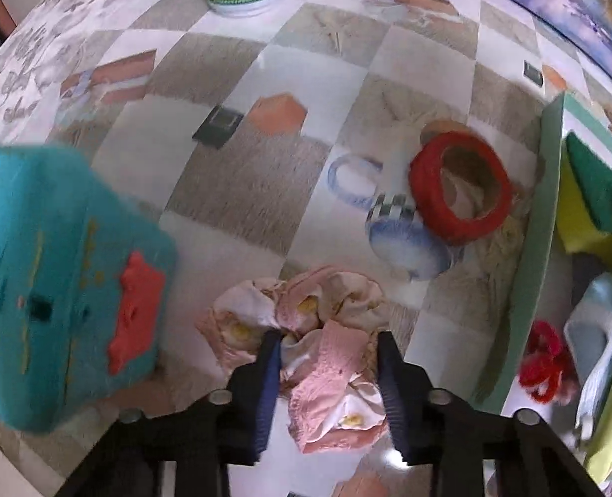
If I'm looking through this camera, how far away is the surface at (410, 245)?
13.9 centimetres
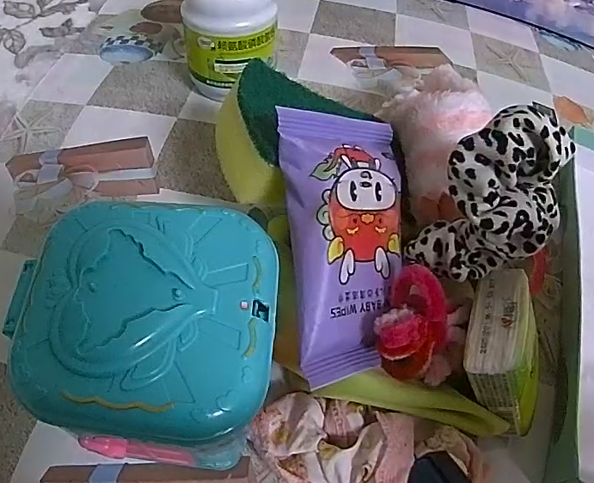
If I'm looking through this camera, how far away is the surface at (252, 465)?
21.0 centimetres
